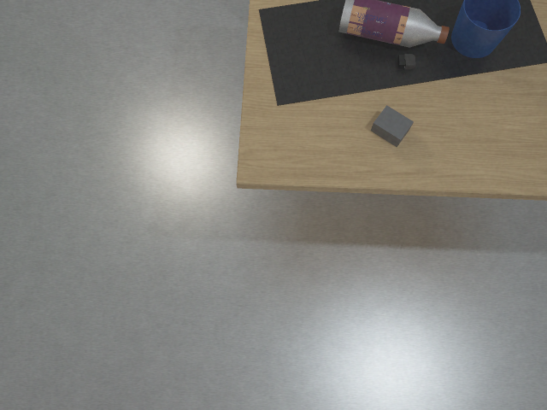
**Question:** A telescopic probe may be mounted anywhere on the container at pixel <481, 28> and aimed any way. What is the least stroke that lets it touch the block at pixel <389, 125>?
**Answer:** Roughly 7.4 inches

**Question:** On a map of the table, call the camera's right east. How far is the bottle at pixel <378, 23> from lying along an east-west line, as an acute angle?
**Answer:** Roughly 15°

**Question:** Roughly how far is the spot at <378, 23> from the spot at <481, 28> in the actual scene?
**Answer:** Roughly 6.9 inches

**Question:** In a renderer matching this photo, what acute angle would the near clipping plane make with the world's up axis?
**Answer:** Roughly 72°

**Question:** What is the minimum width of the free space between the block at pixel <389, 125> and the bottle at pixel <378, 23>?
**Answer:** Roughly 5.2 inches

